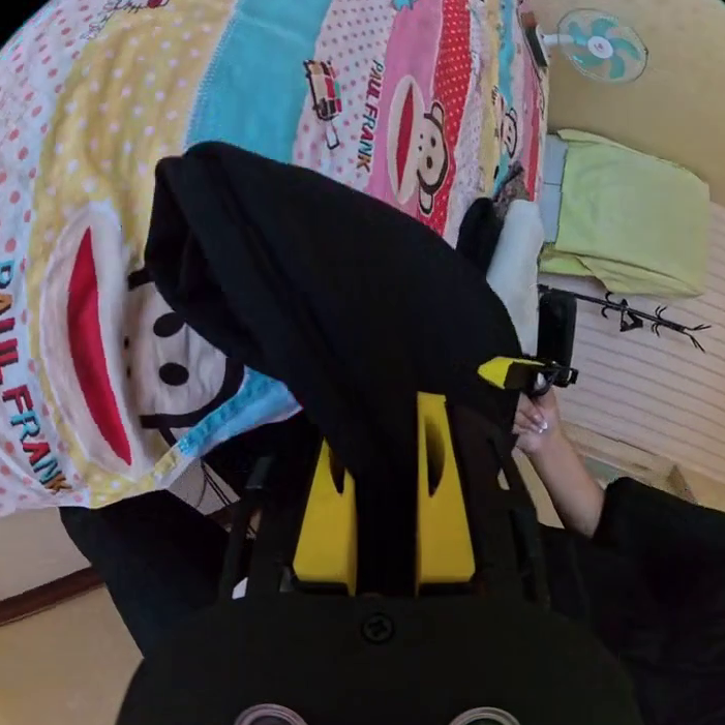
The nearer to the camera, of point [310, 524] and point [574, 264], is point [310, 524].
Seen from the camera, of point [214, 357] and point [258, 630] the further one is point [214, 357].
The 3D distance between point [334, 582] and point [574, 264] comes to 203.7cm.
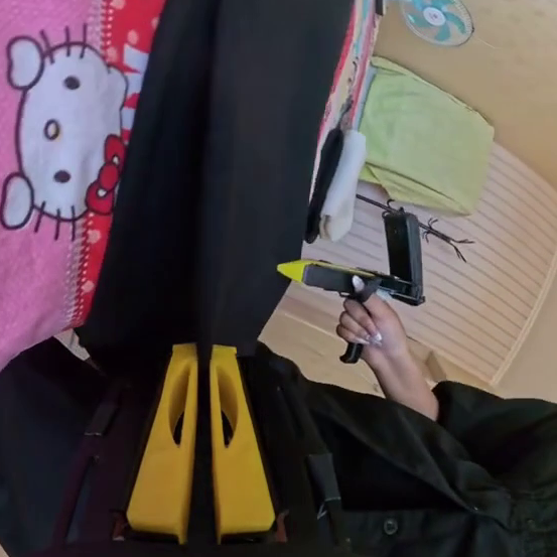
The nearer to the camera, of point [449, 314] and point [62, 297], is point [62, 297].
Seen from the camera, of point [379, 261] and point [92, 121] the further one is point [379, 261].
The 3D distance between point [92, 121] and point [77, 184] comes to 3.0cm.
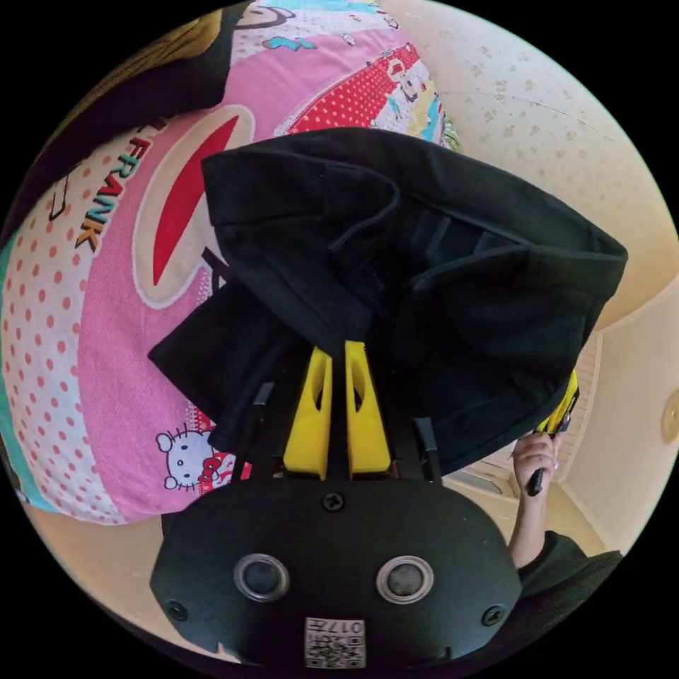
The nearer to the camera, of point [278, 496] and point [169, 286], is point [278, 496].
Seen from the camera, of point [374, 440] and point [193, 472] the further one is point [193, 472].
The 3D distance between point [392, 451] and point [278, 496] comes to 4.2cm.
